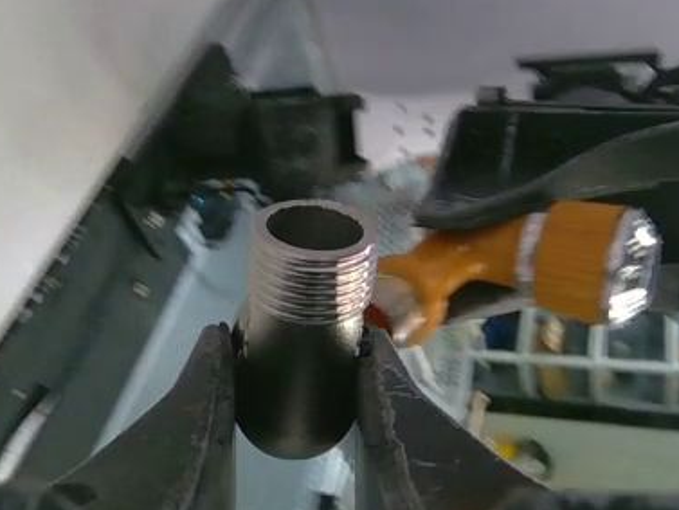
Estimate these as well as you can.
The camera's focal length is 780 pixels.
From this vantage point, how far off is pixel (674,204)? 29.6 centimetres
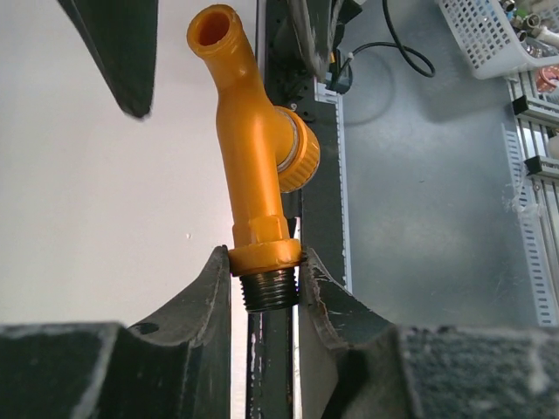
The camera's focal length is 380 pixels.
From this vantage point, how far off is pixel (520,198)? 64.3 centimetres
